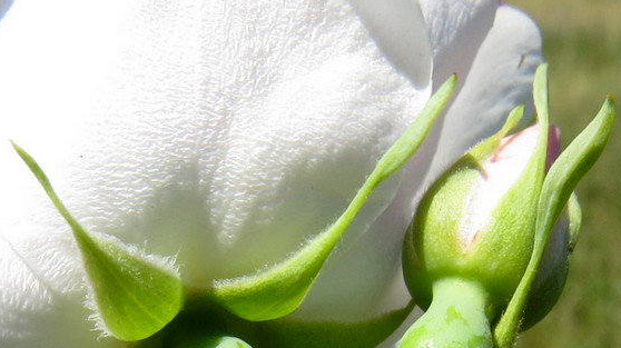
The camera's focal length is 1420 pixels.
<question>Depth reading at the white rose flower?</question>
<answer>Approx. 10.7 centimetres</answer>
<question>The white petal located at [177, 39] — depth?</question>
<answer>Approx. 10.7 centimetres</answer>
<question>How far into the scene is the pink tinged bud, counting from the camera?</question>
<answer>Approx. 10.6 centimetres</answer>
